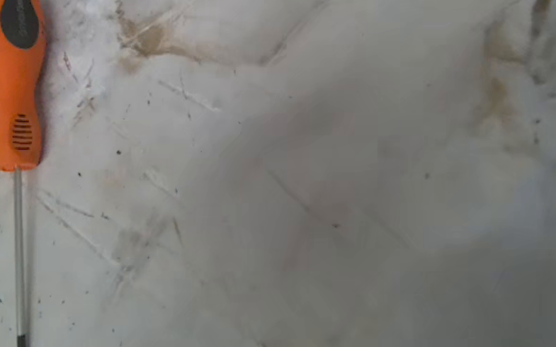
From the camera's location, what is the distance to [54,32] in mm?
201

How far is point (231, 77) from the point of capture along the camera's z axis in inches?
6.66

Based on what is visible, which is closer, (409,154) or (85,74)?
(409,154)

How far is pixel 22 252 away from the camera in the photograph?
18.3 cm

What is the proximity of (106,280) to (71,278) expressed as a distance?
16mm

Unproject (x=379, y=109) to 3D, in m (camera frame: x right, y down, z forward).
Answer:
(0.031, -0.019, 0.151)

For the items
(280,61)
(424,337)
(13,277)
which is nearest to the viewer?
(424,337)

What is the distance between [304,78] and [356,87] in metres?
0.018

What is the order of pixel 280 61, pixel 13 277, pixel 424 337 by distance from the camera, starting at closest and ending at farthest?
pixel 424 337 < pixel 280 61 < pixel 13 277

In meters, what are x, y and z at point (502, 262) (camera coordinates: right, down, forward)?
(0.058, 0.021, 0.135)

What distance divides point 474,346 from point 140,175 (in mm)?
117

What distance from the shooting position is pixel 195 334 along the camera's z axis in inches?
6.20

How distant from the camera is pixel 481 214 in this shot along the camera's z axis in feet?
0.453

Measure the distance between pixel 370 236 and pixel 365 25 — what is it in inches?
2.51

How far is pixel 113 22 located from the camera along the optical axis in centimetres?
19.1

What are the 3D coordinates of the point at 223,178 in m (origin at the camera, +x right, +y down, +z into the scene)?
(-0.019, 0.001, 0.164)

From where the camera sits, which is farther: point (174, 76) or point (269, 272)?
point (174, 76)

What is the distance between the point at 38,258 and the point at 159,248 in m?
0.055

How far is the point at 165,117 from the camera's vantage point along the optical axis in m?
0.175

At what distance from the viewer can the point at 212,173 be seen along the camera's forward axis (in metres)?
0.165

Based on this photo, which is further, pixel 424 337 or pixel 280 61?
pixel 280 61

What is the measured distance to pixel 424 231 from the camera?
0.466ft

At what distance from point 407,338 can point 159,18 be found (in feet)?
0.451
